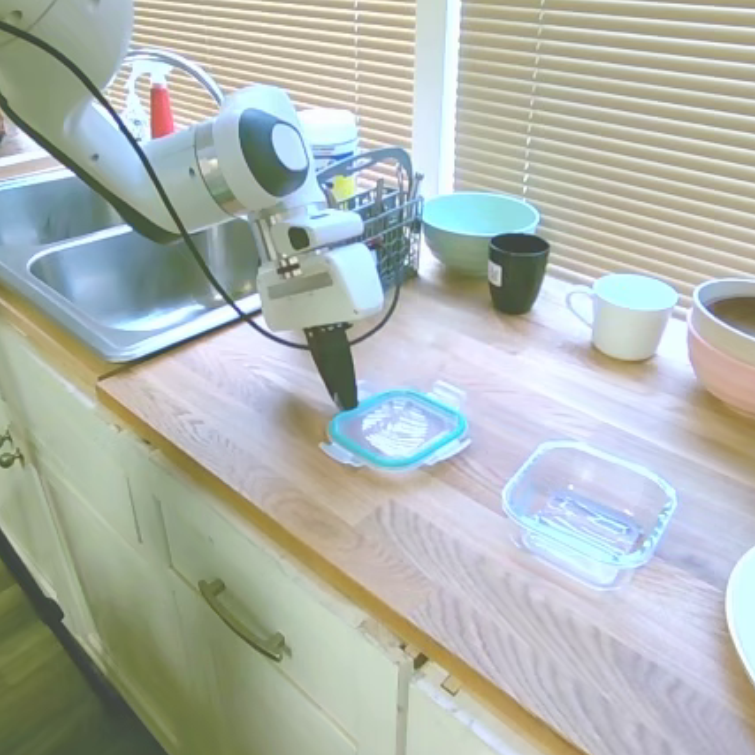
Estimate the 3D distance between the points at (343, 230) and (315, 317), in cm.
10.6
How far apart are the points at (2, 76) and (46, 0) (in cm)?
7.8
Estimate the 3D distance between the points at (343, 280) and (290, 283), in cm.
11.3
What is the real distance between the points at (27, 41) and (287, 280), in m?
0.389
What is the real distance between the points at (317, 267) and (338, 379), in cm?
12.9
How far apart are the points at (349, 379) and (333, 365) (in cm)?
2.5
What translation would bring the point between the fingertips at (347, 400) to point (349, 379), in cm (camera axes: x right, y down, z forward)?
0.2, -2.5, -1.2
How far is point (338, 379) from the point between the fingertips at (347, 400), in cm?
3.4
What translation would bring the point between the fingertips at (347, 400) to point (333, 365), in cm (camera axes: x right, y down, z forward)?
-1.5, -4.1, -2.3
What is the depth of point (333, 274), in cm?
68.6
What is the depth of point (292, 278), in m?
0.760
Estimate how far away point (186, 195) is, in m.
0.636
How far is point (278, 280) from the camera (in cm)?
78.6
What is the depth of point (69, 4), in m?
0.413
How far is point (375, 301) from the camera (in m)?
0.689
